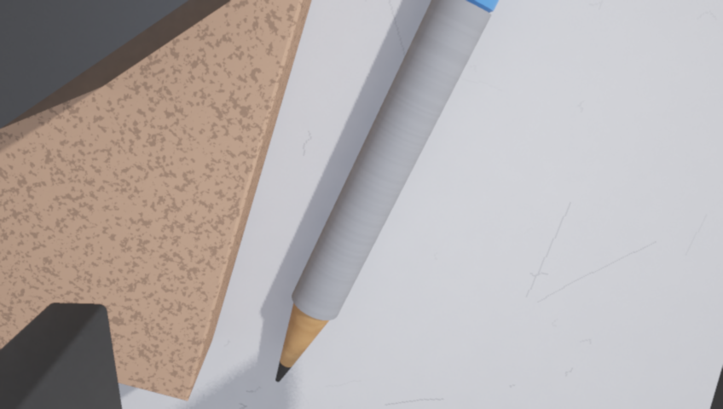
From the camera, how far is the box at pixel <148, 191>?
0.151 metres
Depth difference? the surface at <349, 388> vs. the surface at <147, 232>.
0.058 metres
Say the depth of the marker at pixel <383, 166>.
0.167 metres
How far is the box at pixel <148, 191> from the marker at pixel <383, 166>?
0.063 metres
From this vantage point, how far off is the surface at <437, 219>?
0.191 metres
